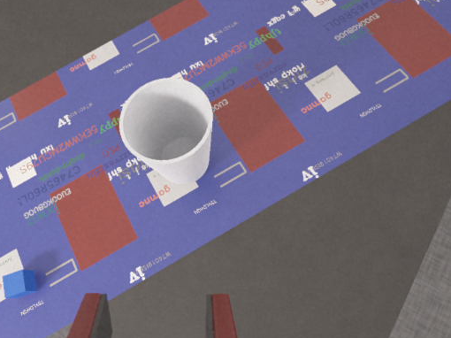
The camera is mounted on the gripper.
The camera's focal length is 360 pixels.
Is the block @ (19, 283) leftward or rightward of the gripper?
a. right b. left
b.
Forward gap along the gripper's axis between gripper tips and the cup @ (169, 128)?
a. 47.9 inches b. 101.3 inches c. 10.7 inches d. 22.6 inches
c.
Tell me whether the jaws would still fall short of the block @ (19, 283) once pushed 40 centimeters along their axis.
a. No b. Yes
a.
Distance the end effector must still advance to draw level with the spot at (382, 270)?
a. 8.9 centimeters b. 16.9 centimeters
b.
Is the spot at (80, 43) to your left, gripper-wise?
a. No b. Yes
b.
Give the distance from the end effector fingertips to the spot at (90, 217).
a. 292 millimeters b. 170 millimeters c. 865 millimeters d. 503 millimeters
a.
